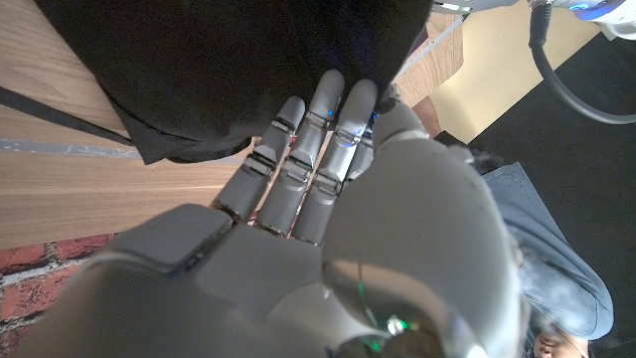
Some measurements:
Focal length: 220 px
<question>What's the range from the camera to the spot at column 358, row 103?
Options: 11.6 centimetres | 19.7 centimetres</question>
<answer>11.6 centimetres</answer>
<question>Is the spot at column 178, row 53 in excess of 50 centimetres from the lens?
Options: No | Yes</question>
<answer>No</answer>
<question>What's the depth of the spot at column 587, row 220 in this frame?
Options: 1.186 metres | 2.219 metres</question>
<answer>1.186 metres</answer>
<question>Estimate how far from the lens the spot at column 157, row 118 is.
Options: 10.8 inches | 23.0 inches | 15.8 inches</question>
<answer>10.8 inches</answer>
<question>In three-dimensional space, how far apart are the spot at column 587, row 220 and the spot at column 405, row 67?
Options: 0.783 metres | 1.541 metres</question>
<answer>1.541 metres</answer>
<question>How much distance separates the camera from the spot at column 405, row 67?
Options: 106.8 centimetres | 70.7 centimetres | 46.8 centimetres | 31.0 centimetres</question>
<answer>46.8 centimetres</answer>
